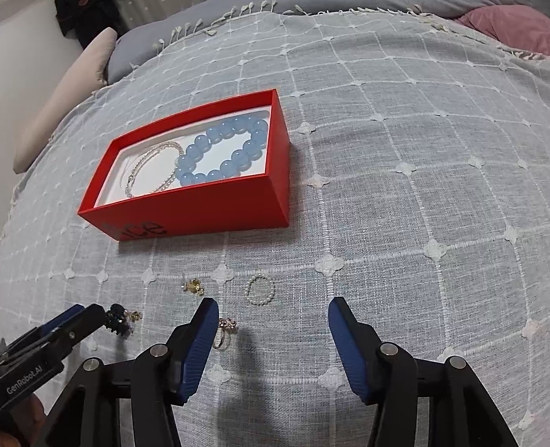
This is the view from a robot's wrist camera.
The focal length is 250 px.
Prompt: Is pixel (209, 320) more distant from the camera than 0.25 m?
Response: No.

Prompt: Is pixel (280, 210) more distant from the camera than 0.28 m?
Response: No.

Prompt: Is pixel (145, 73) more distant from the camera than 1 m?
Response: No.

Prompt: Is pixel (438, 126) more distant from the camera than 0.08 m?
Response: Yes.

